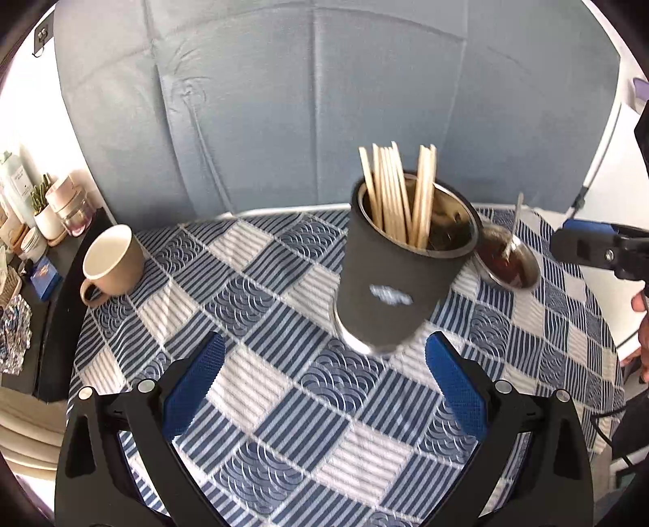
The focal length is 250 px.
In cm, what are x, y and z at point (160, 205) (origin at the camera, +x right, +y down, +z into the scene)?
(-26.9, -9.6, 34.2)

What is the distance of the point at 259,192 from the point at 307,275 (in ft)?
0.498

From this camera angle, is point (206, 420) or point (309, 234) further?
point (309, 234)

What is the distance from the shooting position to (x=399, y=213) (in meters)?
0.211

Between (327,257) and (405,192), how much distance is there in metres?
0.164

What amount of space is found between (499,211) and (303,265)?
44.3cm

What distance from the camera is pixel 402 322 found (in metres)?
0.212

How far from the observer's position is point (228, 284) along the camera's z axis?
1.018 feet

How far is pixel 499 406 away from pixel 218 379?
0.844 ft

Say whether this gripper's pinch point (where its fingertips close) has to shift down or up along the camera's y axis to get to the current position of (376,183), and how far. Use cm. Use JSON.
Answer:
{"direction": "up", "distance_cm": 10.1}

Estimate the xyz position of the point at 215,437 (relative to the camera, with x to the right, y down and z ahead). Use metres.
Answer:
(-0.109, 0.176, 0.191)

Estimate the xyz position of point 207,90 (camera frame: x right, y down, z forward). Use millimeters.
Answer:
(-141, -211, 225)

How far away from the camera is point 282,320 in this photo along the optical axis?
28.3 centimetres

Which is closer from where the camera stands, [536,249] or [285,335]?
[285,335]

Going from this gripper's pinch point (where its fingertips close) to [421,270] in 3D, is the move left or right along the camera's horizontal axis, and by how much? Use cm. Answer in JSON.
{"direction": "right", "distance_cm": 6.4}

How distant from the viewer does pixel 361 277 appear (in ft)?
0.624

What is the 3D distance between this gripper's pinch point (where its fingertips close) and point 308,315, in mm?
161

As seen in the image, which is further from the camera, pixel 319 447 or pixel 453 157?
pixel 453 157

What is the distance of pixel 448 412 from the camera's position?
21.4 centimetres

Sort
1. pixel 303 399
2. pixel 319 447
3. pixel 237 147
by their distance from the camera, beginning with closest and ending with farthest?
pixel 319 447, pixel 303 399, pixel 237 147

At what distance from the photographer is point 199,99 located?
233 millimetres

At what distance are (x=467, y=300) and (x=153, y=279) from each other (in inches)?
17.78

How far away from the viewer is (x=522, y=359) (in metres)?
0.245

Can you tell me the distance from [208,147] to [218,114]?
0.165ft

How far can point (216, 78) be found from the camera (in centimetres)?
21.6

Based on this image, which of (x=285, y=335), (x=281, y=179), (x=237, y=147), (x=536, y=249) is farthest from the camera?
(x=536, y=249)

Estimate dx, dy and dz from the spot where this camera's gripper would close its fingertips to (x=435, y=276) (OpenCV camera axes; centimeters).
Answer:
(7.6, -2.6, 2.6)
